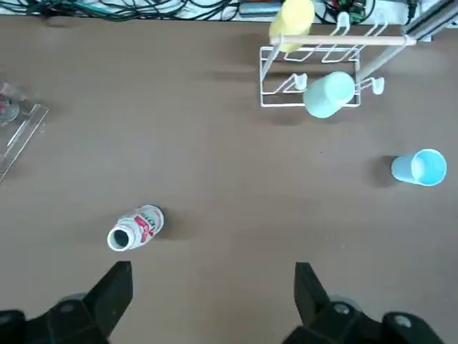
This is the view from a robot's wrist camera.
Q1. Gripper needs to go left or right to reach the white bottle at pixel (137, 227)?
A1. Left.

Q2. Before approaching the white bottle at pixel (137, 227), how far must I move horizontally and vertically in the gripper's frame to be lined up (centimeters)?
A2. Left 15 cm / down 7 cm.

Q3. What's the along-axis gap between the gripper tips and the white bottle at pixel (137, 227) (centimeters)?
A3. 29 cm.

